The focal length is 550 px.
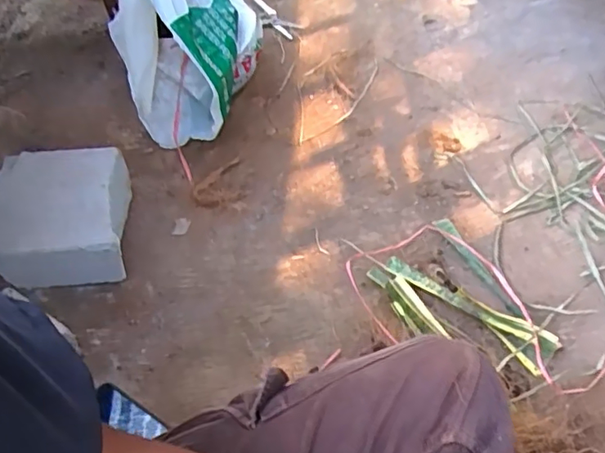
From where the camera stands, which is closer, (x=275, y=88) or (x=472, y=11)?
(x=275, y=88)

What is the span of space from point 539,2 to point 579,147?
0.454 m

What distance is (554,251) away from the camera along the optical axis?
0.864 m

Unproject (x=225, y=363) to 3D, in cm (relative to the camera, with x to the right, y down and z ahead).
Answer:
(-10.9, 19.3, 78.7)

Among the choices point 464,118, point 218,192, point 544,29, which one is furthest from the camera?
point 544,29

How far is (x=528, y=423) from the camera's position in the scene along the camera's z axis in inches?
27.15

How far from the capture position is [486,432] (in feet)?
1.790

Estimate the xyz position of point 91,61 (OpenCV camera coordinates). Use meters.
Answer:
(-0.440, -0.345, 1.149)

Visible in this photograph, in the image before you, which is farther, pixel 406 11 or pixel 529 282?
pixel 406 11

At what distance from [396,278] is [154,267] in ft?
1.238

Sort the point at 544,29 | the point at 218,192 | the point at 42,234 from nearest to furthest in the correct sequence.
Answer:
1. the point at 42,234
2. the point at 218,192
3. the point at 544,29

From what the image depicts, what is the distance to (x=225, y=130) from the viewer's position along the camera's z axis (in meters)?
1.040

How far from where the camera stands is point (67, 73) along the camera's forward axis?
1.128 metres

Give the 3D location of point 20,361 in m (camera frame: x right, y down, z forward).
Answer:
(-0.164, 0.078, 0.322)

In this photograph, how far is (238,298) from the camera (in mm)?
843

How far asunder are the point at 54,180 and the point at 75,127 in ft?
0.779

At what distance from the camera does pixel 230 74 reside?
961 millimetres

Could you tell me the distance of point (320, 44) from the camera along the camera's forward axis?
116.2cm

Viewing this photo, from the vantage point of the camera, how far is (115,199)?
0.870 m

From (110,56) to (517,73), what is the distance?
830 millimetres

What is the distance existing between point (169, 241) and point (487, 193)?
0.536m

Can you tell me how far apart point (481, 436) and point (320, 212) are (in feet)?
1.520

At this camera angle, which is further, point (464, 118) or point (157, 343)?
point (464, 118)
